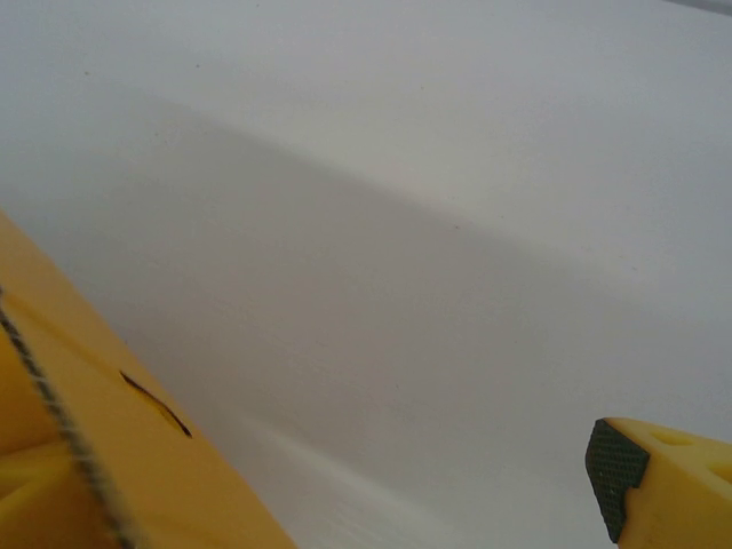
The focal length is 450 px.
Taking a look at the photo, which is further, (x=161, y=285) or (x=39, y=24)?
(x=39, y=24)

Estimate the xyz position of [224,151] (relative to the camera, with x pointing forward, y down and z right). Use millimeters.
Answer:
(294, -81, -95)

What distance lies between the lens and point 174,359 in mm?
236

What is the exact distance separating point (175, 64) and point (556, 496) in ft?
1.214

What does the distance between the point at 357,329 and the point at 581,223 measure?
0.469ft

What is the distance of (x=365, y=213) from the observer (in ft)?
0.878

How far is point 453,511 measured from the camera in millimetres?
199

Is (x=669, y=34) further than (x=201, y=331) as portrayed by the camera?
Yes

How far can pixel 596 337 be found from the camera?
228mm

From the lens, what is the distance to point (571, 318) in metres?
0.233

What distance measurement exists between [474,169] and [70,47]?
1.078 feet

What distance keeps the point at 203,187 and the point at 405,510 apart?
0.219 meters

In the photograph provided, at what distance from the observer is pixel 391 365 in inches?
8.99

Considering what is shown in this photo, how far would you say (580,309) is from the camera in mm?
235

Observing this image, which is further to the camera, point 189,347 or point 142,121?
point 142,121

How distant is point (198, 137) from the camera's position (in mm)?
300

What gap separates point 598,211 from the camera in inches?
10.21

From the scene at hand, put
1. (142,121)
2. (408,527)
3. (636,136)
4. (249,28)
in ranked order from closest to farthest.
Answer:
(408,527)
(636,136)
(142,121)
(249,28)

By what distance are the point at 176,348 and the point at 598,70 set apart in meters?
0.325

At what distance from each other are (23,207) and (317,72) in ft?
0.703

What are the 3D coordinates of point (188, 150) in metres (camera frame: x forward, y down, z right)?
(0.296, -0.082, -0.120)

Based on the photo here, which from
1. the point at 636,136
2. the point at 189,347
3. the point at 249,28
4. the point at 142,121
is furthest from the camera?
the point at 249,28

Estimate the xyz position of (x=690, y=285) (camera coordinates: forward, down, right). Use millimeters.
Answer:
(237, 6, 173)
